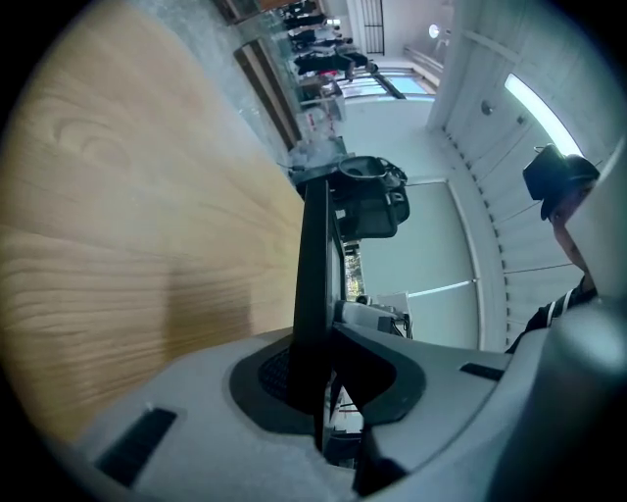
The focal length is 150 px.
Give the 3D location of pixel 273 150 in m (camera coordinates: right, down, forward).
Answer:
(-0.501, -1.130, 1.464)

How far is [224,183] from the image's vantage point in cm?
17.5

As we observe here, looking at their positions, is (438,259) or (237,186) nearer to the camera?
(237,186)

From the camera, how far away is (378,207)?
41.53 inches

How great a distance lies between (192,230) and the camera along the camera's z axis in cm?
12.7

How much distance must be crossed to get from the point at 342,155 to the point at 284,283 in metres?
1.954

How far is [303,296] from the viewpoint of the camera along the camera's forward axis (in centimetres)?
8.0

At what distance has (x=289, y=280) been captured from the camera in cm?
34.6

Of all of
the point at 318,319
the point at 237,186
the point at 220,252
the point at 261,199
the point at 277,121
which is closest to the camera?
the point at 318,319

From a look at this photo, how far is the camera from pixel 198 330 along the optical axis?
0.384 ft

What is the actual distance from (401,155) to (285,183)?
9.182ft

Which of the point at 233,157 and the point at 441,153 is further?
the point at 441,153

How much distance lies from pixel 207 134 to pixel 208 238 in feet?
0.452

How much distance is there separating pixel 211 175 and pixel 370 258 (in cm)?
221.9

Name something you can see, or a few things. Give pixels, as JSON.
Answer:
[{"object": "tabletop", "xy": [127, 225]}]

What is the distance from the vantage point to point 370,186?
3.653 ft

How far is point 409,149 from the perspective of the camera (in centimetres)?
215.3

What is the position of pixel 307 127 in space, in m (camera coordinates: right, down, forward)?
(-0.176, -1.984, 2.007)
